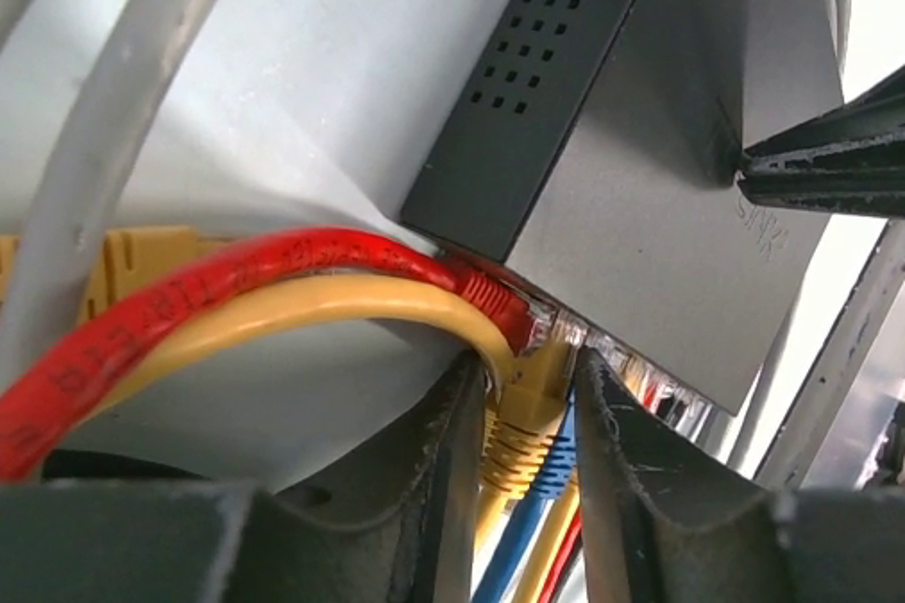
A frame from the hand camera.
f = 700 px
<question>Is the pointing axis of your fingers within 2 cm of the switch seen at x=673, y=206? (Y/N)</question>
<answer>N</answer>
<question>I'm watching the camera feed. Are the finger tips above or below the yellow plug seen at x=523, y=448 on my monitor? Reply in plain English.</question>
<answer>The finger tips appear above the yellow plug seen at x=523, y=448 in the 2D image.</answer>
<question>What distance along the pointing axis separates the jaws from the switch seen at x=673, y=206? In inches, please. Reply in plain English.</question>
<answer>In the pointing direction, the distance still to close between the jaws and the switch seen at x=673, y=206 is 1 in.</answer>
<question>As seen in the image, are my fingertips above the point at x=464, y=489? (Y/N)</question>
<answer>Y.</answer>
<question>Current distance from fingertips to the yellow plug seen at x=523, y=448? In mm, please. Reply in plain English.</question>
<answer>The yellow plug seen at x=523, y=448 sits 18 mm from the gripper's fingertips.</answer>
